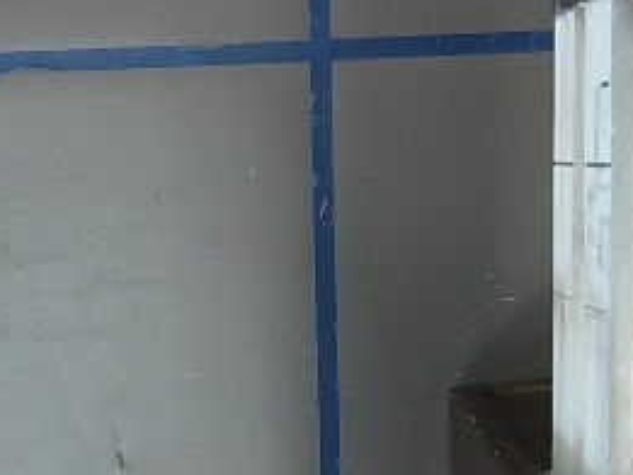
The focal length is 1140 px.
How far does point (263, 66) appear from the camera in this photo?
516 millimetres

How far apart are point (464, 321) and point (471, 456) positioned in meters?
0.070

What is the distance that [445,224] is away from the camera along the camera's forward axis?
53.5 centimetres

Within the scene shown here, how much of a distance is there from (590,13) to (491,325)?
19.8 centimetres

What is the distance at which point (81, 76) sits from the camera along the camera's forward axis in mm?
509

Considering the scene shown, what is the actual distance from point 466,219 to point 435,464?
0.120m

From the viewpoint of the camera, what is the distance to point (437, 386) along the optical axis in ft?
1.794

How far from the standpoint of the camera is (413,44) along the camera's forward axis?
0.521 m

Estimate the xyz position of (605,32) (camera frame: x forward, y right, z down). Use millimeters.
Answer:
(368, 91, -65)

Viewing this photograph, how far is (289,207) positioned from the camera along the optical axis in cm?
52.7

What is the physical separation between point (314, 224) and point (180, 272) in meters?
0.066

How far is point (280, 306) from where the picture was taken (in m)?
0.534

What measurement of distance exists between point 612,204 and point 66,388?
280 millimetres

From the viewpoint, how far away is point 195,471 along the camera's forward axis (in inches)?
21.35

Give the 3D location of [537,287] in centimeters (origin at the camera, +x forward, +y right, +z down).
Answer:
(54.4, 10.4, 2.4)

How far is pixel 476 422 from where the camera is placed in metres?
0.494

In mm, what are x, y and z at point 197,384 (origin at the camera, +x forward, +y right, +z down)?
(536, -57, 70)

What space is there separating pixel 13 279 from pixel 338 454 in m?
0.176
